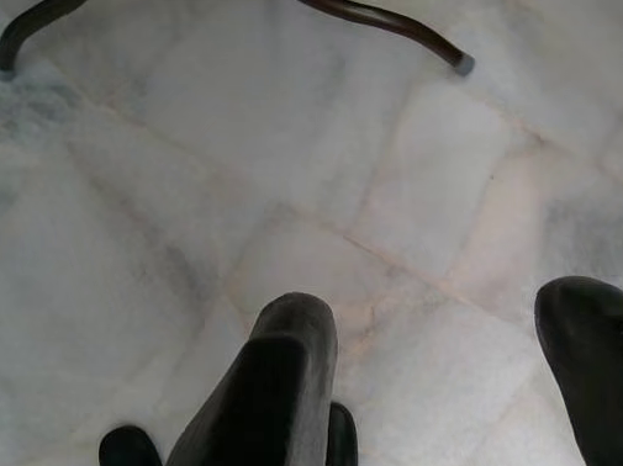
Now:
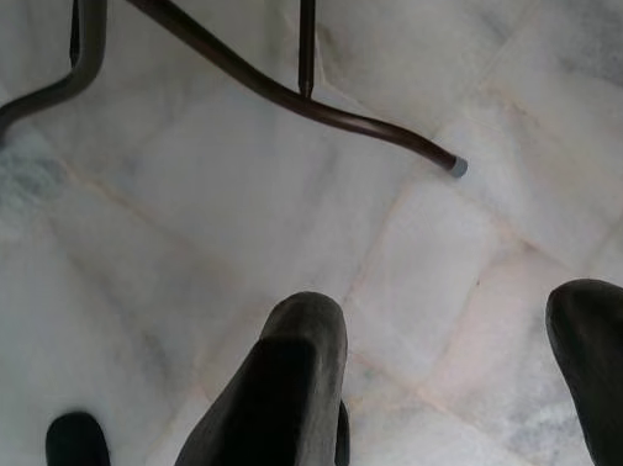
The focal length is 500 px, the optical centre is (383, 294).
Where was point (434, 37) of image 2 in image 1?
out of view
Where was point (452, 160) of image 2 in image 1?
[458, 56]
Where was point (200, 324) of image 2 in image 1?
[221, 235]
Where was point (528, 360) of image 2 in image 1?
[547, 250]
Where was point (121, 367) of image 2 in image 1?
[147, 281]
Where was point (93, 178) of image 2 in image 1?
[105, 99]
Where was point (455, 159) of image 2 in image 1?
[462, 55]
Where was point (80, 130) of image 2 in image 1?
[89, 53]
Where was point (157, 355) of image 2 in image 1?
[181, 267]
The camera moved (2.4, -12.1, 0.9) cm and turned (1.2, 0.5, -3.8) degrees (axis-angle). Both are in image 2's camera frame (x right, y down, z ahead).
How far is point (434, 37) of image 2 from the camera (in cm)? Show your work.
In image 1: out of view, so can't triangulate
Estimated depth ≈ 70.4 cm
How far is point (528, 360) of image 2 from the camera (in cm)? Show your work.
In image 1: (547, 250)
Lens distortion: small
With the camera's turn undone = (547, 250) rotated by (-1.2, -0.5, 3.8) degrees = (544, 271)
Disparity in y = 271 - 360 = -89 px
Pixels from centre = 271 - 294 = -23 px
Depth = (focal length × move down - pixels from centre × move ahead) / disparity = (500 × (-12.1) - (-23) × 0.9) / (-89) = (-6050 - (-20.7)) / (-89) = -6029.3 / (-89) = 67.7 cm
